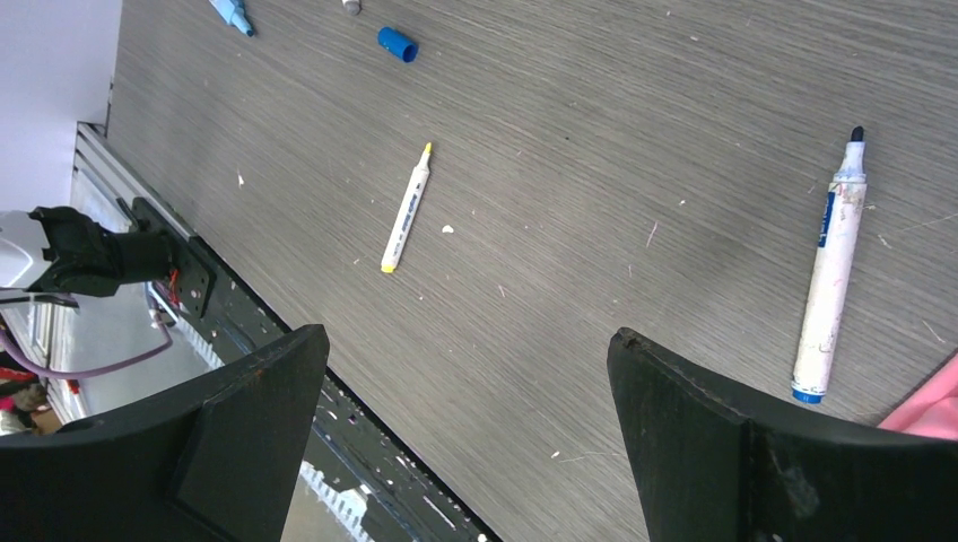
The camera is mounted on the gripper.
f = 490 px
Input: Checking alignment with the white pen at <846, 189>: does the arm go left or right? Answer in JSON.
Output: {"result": "right"}
